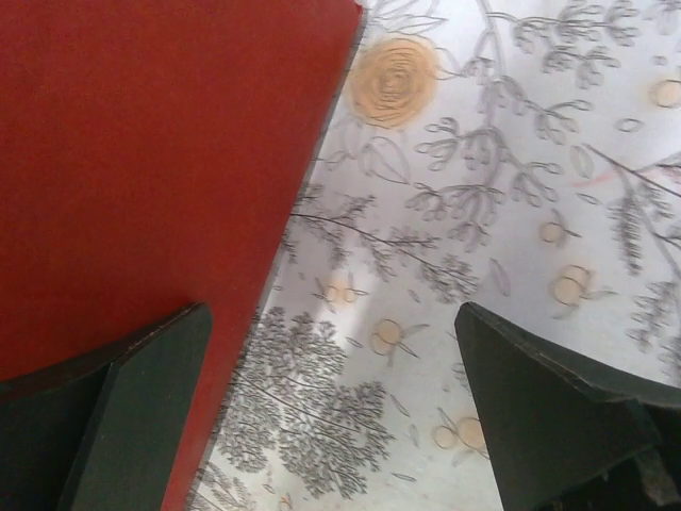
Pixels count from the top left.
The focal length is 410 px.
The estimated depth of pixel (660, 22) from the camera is 13.2 cm.
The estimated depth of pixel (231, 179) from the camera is 13.9 cm.
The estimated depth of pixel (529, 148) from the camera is 14.7 cm.
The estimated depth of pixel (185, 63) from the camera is 10.8 cm.
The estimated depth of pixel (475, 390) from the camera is 13.5 cm.
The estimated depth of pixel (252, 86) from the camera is 13.3 cm.
